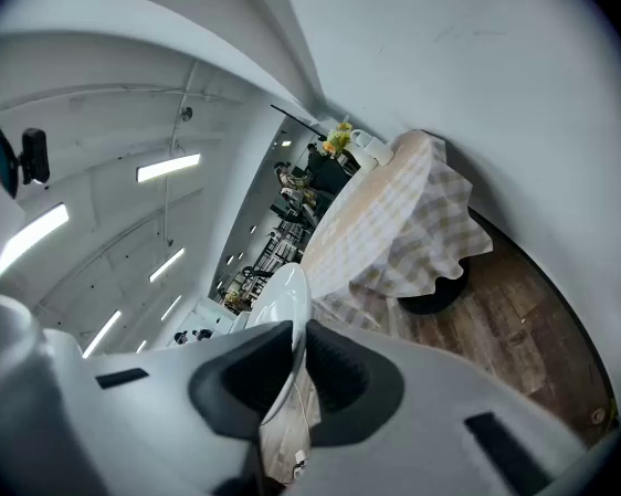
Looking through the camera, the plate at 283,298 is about 150mm away.
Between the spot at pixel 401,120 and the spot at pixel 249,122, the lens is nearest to the spot at pixel 401,120.
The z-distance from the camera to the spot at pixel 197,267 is 4089mm.
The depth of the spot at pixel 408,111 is 470mm.
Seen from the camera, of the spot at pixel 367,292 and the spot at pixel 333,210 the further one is the spot at pixel 333,210.
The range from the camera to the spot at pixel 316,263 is 822mm.
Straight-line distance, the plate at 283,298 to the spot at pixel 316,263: 675mm.
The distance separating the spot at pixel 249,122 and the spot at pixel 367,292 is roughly 3706mm.
